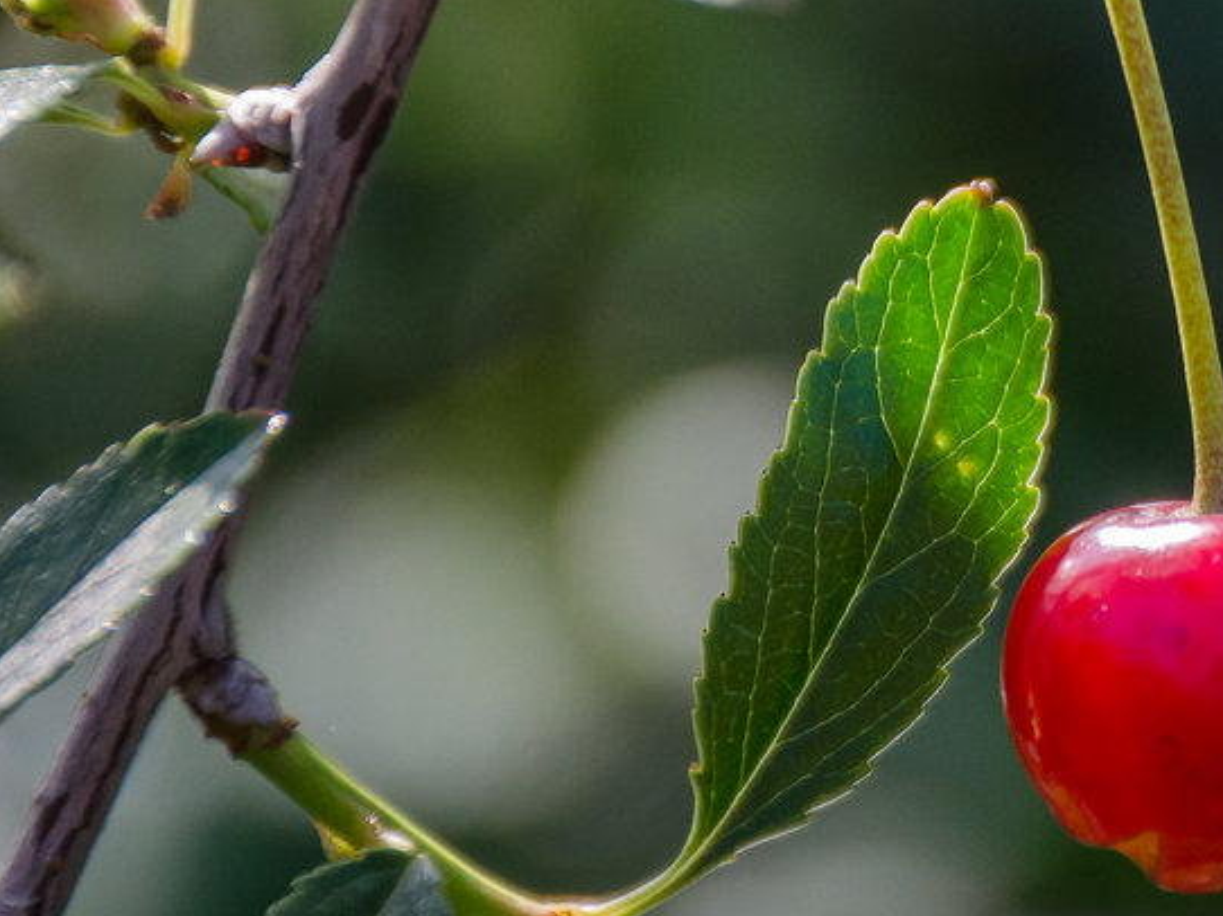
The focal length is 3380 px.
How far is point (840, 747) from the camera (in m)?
0.122
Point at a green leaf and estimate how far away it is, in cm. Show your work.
Position in the image: (876, 522)
Endpoints: (664, 890), (1007, 206)
Size in the image = sqrt((1007 - 664)^2 + (890 - 206)^2) = 765 px
Physical size: about 2.7 cm
Depth = focal length * physical size / size in the image = 3380 * 2.7 / 765 = 11.9 cm
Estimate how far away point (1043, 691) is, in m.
0.125
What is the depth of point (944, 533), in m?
0.118
